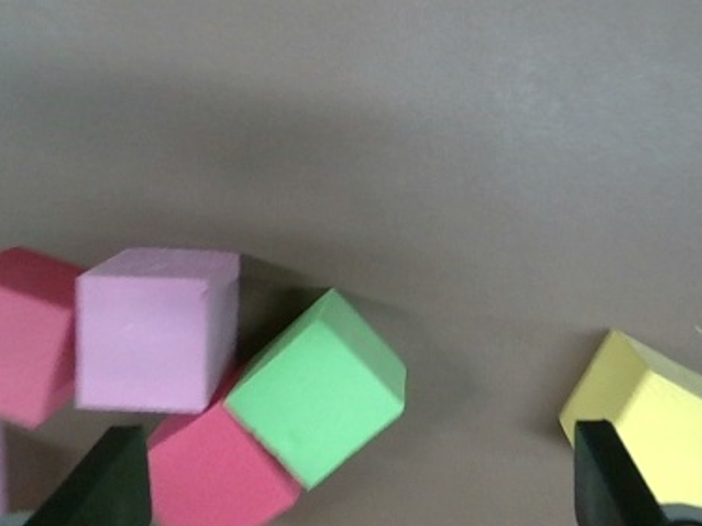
(1) Scanning the image like a line of English text, which would you come to first, the yellow foam cube seen at column 687, row 437 or the green cube seen at column 324, row 388?
a) the green cube b) the yellow foam cube
Solution: a) the green cube
(2) If the green cube seen at column 324, row 388 is tapped gently on its left side as the camera sees it, so it shifts a bit, are the pink block seen at column 0, row 334 and the green cube seen at column 324, row 388 further apart or closer together afterwards?
a) further apart b) closer together
Solution: a) further apart
(3) To tow the pink block seen at column 0, row 334 farther from the red block seen at column 221, row 487, which way should the robot drag it, right or left?
a) left b) right
Solution: a) left
(4) Which direction, left or right in the image, do you nudge the red block seen at column 221, row 487 to move it farther from the yellow foam cube seen at column 687, row 437?
a) right b) left
Solution: b) left
